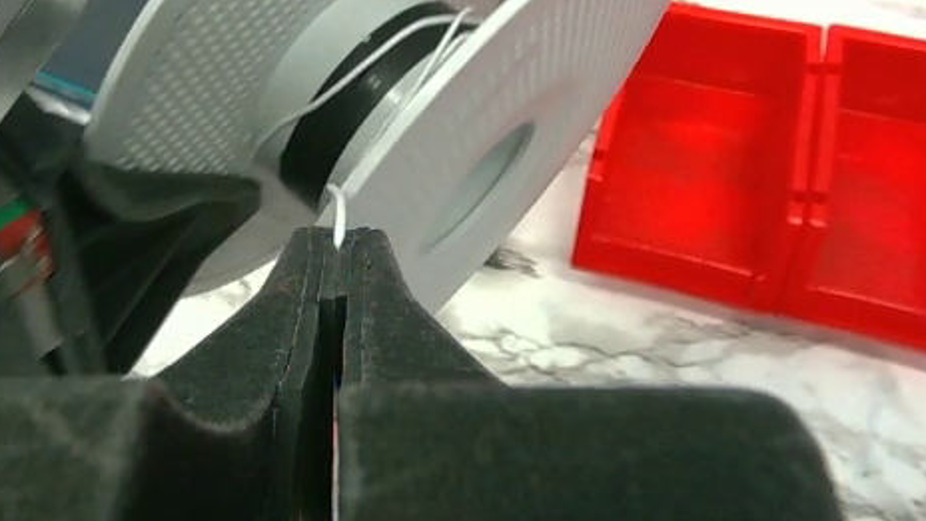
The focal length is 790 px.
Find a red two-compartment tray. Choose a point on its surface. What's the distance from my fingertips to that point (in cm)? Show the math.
Where the fingertips would meet: at (344, 249), depth ~ 14.9 cm
Red two-compartment tray: at (777, 176), depth ~ 48.2 cm
Forward = object depth - fingertip depth = 48.2 - 14.9 = 33.3 cm
Right of the fingertips ~ 25.4 cm
Down from the fingertips ~ -0.1 cm
Total distance = sqrt(forward**2 + right**2 + down**2) = sqrt(33.3**2 + 25.4**2 + (-0.1)**2) = 41.9 cm
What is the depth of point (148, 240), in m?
0.214
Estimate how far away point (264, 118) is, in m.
0.237
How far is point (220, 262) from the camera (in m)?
0.266
